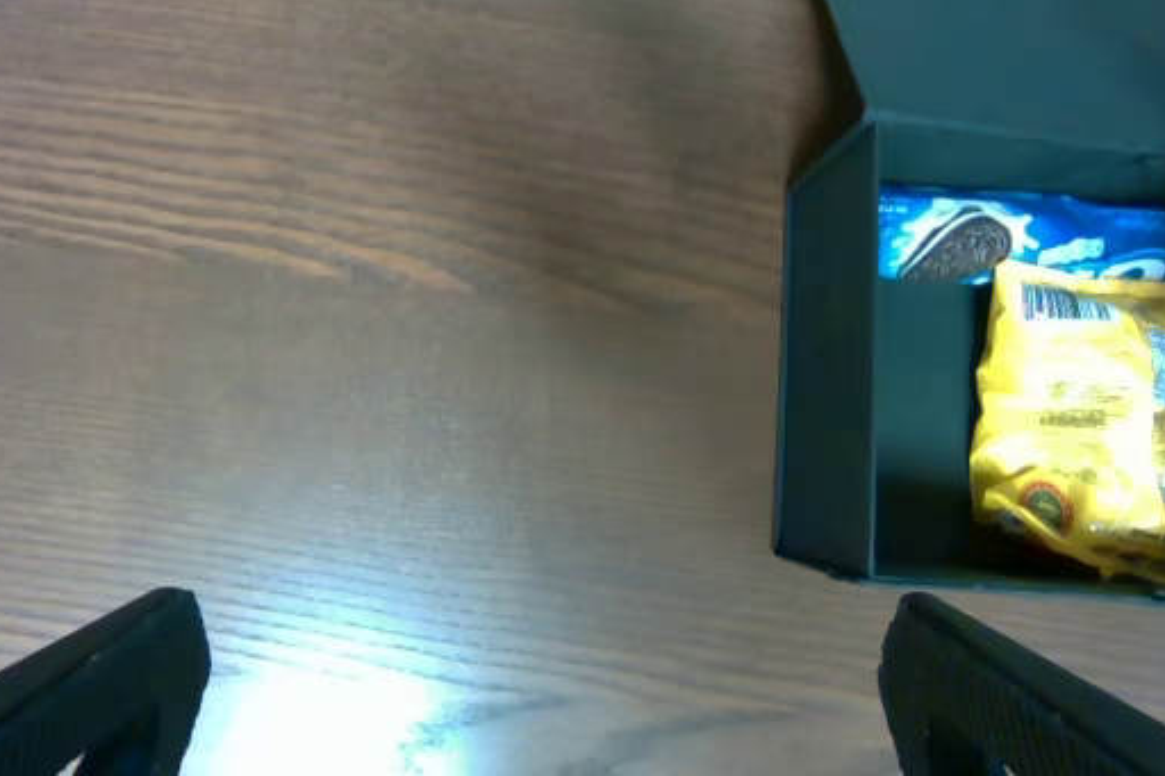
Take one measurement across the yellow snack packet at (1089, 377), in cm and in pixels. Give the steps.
True span ≈ 12.5 cm
Edges: (1073, 556), (1098, 281)
Span in the image = √((1098 − 1073)² + (556 − 281)²) = 276 px
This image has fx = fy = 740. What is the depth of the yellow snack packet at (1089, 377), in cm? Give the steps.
Distance = focal length × true span ÷ span in the image = 740 × 12.5 ÷ 276 = 33.5 cm
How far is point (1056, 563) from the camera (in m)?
0.349
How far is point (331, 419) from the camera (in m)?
0.339
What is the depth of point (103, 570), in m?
0.324
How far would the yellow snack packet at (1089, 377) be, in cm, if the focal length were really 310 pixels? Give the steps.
Distance = focal length × true span ÷ span in the image = 310 × 12.5 ÷ 276 = 14.0 cm
